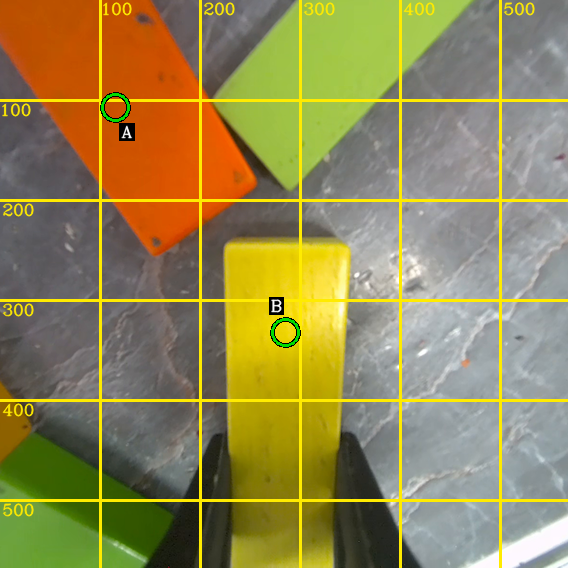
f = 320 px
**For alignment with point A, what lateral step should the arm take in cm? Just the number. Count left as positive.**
3

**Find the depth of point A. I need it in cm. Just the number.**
6

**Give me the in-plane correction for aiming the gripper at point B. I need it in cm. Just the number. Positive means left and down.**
[0, -4]

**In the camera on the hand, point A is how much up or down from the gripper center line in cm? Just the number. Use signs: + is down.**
-9

